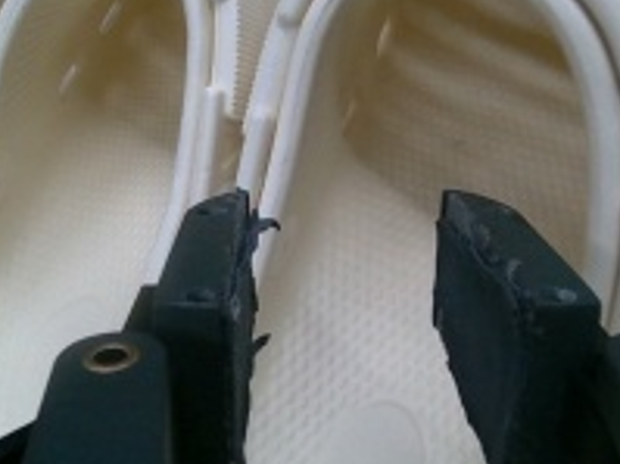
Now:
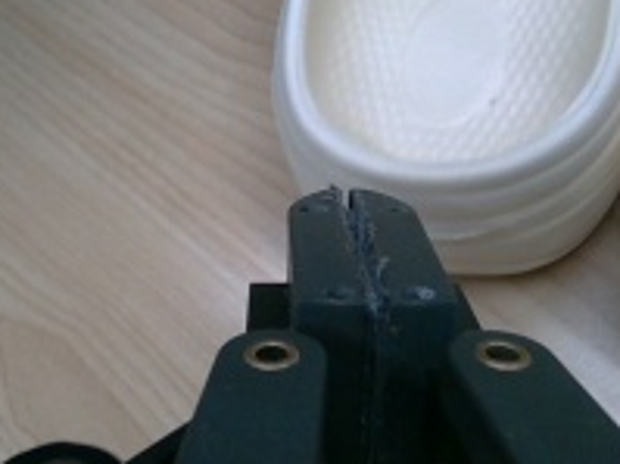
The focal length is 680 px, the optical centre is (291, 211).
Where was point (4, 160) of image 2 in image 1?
hidden
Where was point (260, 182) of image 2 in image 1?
hidden
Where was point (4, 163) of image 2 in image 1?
hidden
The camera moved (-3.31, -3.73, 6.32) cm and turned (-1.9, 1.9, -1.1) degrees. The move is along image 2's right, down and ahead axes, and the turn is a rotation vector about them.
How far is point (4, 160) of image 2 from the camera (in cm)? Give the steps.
In image 1: hidden, so can't triangulate
Depth: about 22.6 cm
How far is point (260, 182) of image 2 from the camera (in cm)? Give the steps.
In image 1: hidden, so can't triangulate
Depth: about 19.8 cm
